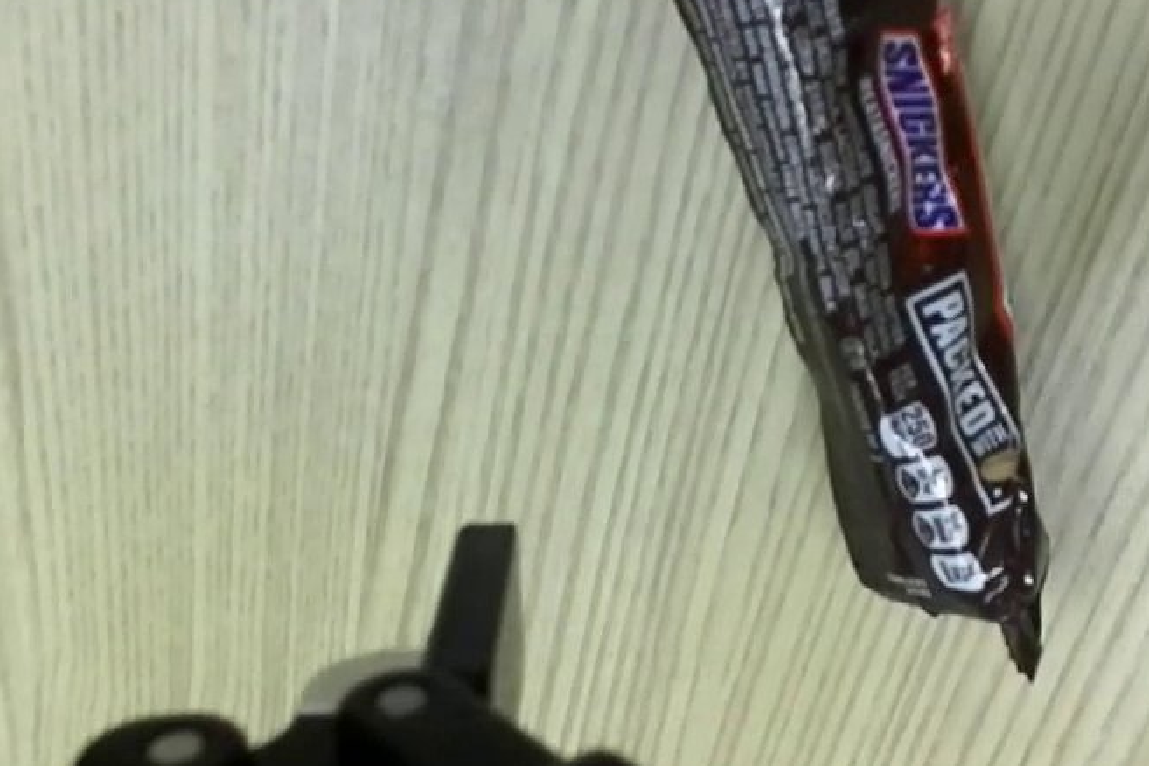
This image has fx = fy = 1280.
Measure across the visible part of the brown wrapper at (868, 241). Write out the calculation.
Actual size ~ 3.3 cm
Opposite edges: (776, 267), (987, 208)
Size in pixels = sqrt((987 - 776)**2 + (267 - 208)**2) = 219 px
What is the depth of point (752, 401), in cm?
22.5
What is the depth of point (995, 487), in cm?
19.4
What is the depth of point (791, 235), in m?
0.183
